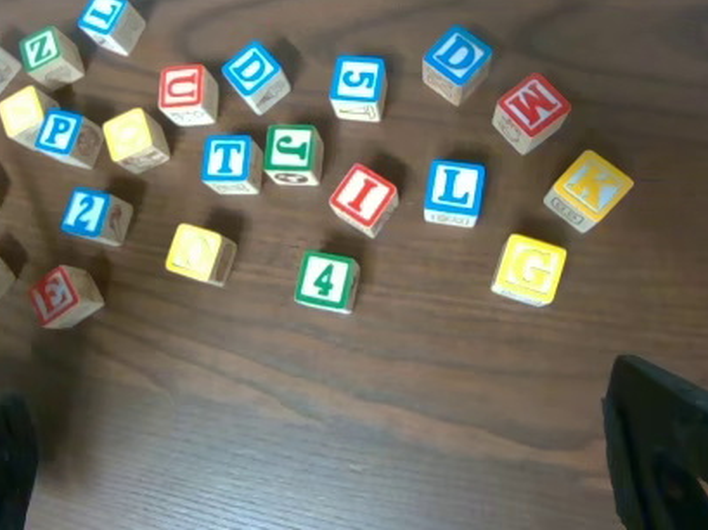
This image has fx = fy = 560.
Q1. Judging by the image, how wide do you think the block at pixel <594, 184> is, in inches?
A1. Maybe 1.5 inches.

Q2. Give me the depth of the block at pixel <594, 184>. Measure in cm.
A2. It's about 30.1 centimetres away.

